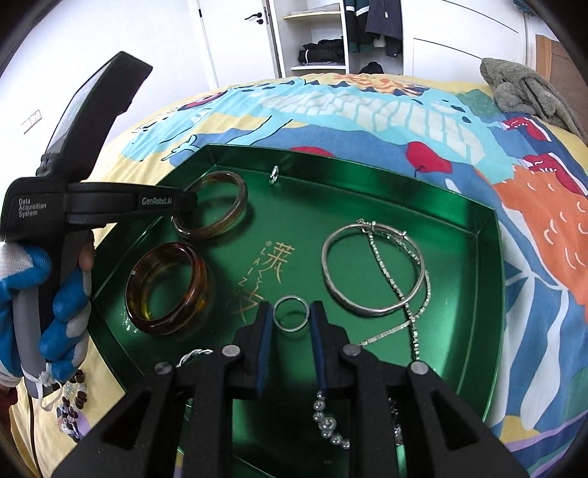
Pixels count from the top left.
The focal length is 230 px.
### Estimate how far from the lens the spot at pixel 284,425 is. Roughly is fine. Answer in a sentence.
It's roughly 91 mm from the lens.

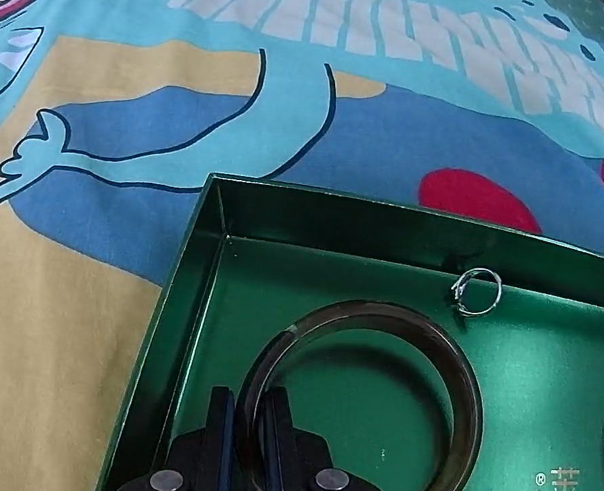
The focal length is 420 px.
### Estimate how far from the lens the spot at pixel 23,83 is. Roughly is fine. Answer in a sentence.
It's roughly 242 mm from the lens.

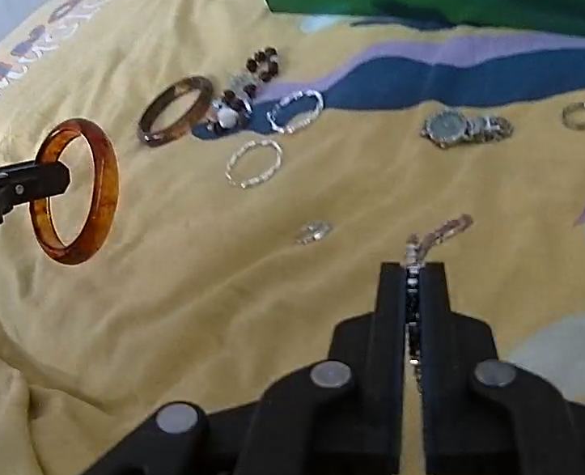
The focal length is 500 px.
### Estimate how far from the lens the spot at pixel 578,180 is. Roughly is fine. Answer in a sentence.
It's roughly 208 mm from the lens.

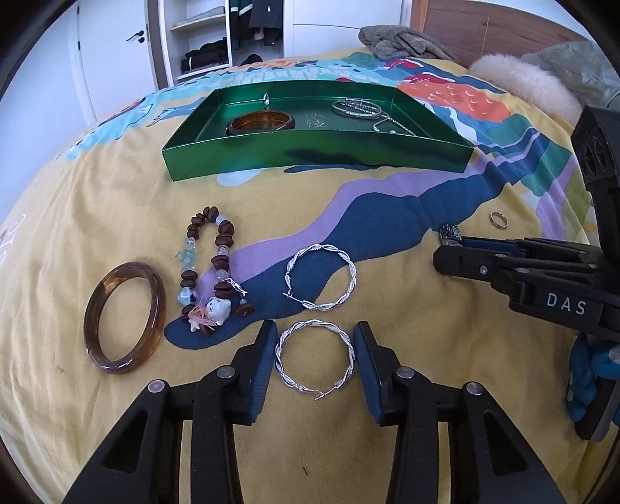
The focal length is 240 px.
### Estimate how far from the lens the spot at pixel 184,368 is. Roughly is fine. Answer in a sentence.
It's roughly 102 mm from the lens.

